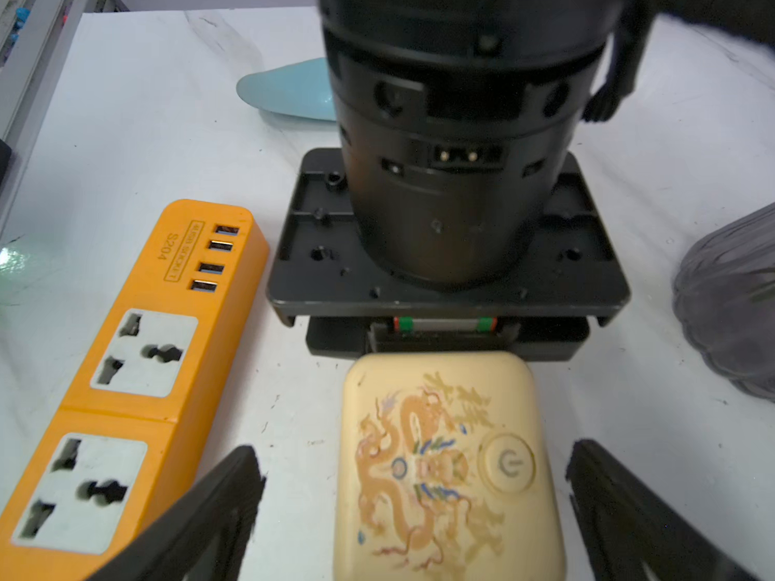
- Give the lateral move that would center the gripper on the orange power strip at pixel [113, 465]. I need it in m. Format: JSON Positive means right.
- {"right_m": -0.115}
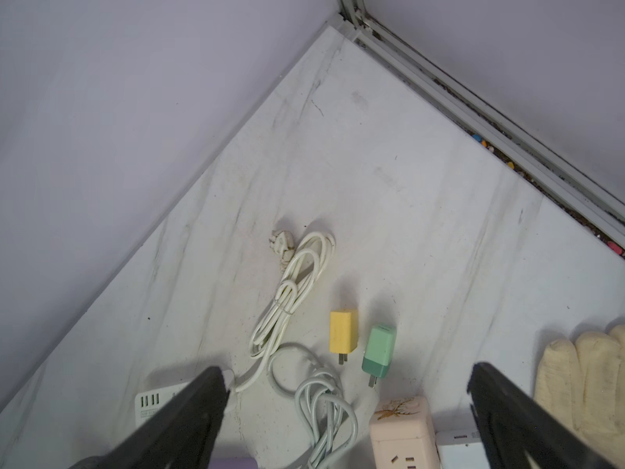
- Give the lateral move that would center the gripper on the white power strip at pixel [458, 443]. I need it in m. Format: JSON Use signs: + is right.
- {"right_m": 0.110}
